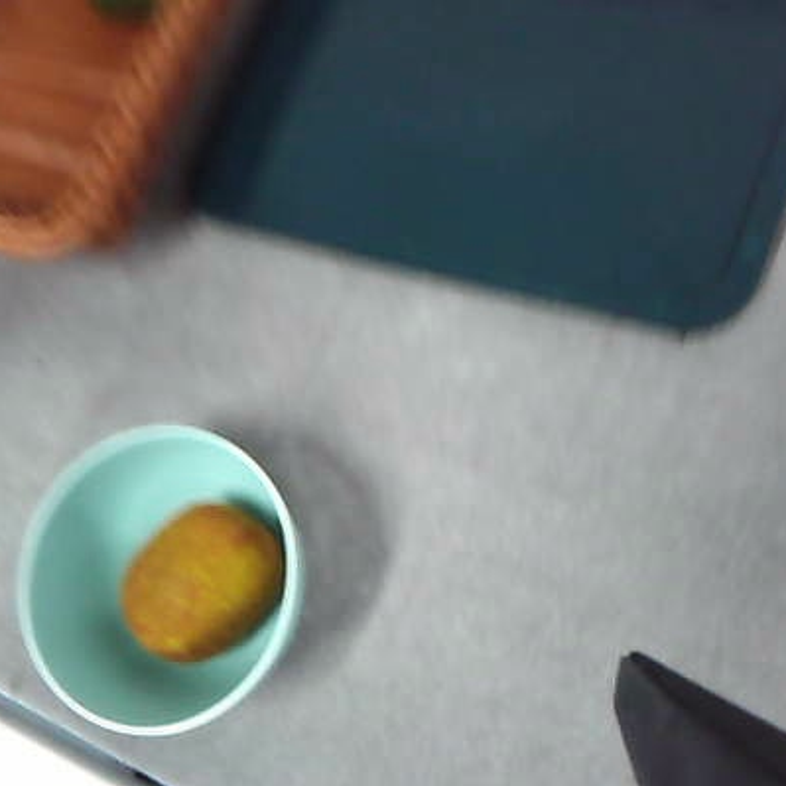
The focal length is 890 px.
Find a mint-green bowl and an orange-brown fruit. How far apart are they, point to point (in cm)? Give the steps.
Mint-green bowl: pixel (67, 593), depth: about 37.7 cm
Orange-brown fruit: pixel (205, 580), depth: about 34.9 cm
Difference across the image: about 6.2 cm
Depth difference = 37.7 - 34.9 = 2.8 cm
Straight-line distance = sqrt(difference across the image^2 + depth difference^2) = sqrt(6.2^2 + 2.8^2) = 6.8 cm
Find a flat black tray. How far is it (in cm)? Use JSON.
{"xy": [530, 138], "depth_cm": 39.0}
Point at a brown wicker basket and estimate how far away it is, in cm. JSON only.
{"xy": [20, 119], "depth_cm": 48.6}
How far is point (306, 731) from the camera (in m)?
0.367
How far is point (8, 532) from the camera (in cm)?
43.8
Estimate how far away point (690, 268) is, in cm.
35.3
